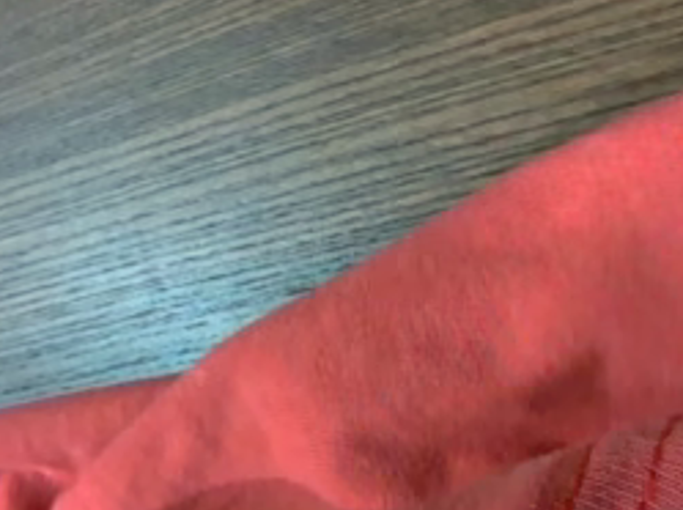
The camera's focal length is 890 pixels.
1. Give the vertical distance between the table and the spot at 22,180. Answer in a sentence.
Relative to the table, the height of the spot at 22,180 is 0.0cm.
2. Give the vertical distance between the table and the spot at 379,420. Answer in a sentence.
Relative to the table, the height of the spot at 379,420 is 1.6cm.
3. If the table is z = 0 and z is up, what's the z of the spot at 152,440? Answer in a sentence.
The spot at 152,440 is 1.5cm above the table.
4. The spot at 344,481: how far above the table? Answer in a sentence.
The spot at 344,481 is 1.6cm above the table.
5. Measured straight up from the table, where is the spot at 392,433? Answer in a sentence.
Relative to the table, the height of the spot at 392,433 is 1.6cm.
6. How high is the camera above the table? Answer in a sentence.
The lens's height over the table is 14.0cm.
